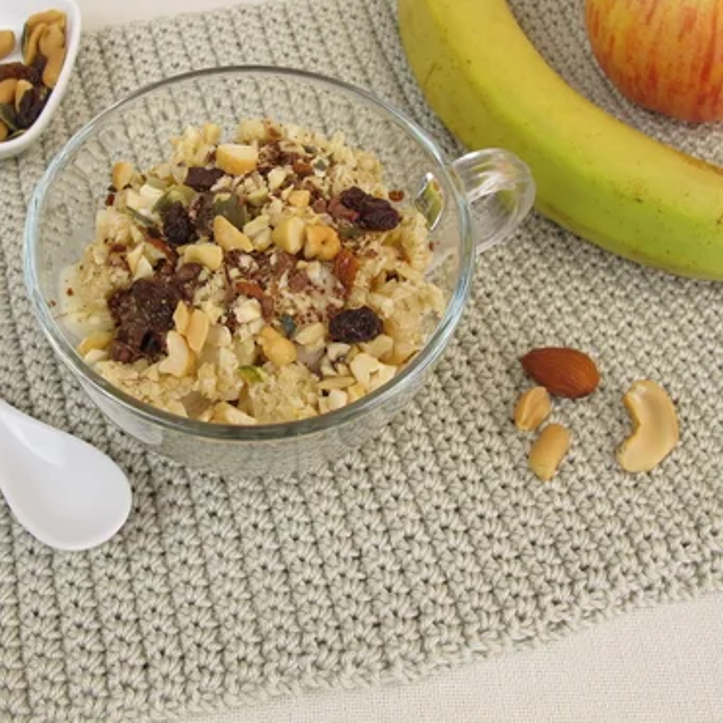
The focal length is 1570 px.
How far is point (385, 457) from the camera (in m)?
0.41
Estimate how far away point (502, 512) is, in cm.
39.7
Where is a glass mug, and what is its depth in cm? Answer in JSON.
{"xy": [288, 102], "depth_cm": 43.4}
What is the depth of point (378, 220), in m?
0.39
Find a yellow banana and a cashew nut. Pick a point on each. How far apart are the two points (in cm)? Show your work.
Yellow banana: pixel (589, 138), depth ≈ 42.7 cm
Cashew nut: pixel (648, 426), depth ≈ 40.7 cm
Gap across the image ≈ 7.7 cm
Depth gap = 42.7 - 40.7 = 2.0 cm
Total distance = sqrt(gap across the image^2 + depth gap^2) = sqrt(7.7^2 + 2.0^2) = 8.0 cm
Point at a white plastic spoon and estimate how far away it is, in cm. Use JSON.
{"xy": [4, 432], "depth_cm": 40.3}
